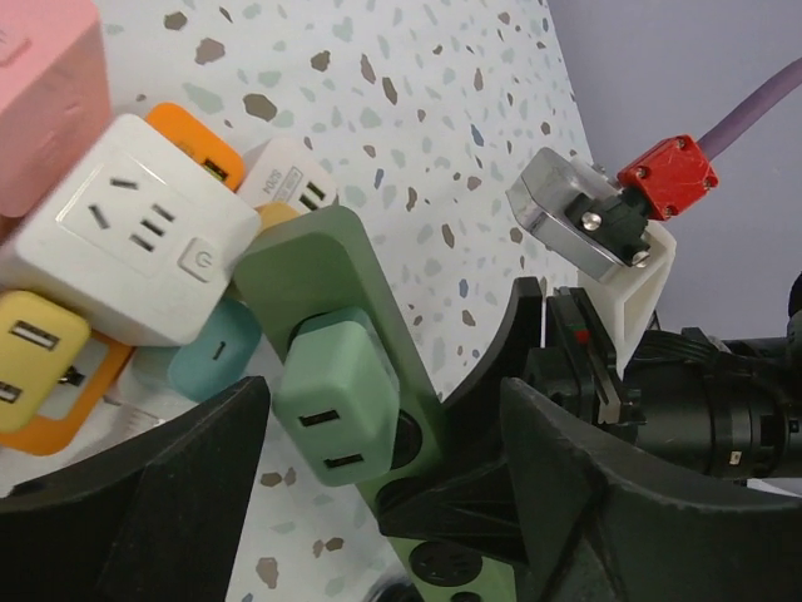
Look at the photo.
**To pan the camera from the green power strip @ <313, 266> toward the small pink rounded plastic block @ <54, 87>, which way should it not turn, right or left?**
right

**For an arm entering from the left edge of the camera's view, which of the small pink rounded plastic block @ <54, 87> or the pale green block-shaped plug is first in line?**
the small pink rounded plastic block

